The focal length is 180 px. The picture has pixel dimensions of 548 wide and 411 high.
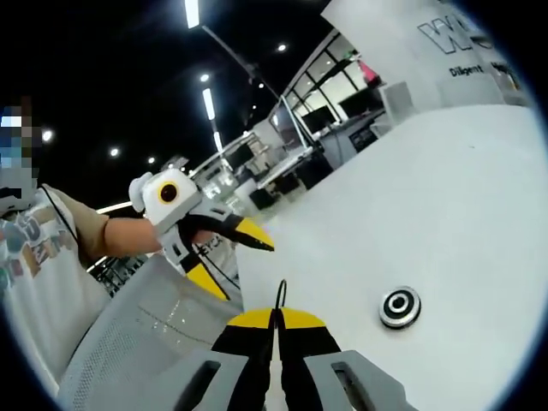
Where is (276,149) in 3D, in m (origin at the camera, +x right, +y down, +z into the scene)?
(0.026, -1.842, 4.613)

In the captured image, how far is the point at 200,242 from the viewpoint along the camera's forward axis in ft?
0.872

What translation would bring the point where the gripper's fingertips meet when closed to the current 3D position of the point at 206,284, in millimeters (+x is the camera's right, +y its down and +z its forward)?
(-77, 9, 48)

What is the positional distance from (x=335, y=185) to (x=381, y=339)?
466 millimetres

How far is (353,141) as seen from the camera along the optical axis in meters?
1.844

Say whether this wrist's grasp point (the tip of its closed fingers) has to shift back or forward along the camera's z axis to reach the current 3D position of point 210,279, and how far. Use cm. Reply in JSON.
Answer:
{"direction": "forward", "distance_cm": 5.0}

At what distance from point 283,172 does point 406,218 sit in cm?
50.7

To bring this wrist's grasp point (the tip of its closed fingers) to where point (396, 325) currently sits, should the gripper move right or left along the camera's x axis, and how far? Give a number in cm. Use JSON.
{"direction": "right", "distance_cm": 10.1}

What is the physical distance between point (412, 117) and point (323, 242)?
949mm

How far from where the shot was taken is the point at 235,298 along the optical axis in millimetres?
336

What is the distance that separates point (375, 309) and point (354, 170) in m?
0.474

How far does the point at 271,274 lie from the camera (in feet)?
1.091

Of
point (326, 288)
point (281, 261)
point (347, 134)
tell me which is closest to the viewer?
point (326, 288)

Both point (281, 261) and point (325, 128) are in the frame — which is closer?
point (281, 261)

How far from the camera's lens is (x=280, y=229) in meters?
0.494

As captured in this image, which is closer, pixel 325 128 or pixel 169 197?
pixel 169 197

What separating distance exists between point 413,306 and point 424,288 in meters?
0.039

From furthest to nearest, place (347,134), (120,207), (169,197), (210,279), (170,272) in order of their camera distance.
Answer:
(120,207) → (347,134) → (170,272) → (169,197) → (210,279)

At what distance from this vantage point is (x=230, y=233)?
20.5 cm

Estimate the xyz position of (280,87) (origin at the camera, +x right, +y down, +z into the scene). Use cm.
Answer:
(10.8, -321.5, 362.5)

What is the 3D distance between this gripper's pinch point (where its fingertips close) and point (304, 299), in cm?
12.3

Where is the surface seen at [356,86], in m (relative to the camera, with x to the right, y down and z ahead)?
(1.497, -2.457, 2.455)

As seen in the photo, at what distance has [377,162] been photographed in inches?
18.70

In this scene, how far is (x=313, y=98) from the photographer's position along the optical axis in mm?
3535

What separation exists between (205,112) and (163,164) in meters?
1.752

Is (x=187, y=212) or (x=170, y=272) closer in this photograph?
(x=187, y=212)

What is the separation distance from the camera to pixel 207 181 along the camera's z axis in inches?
185.47
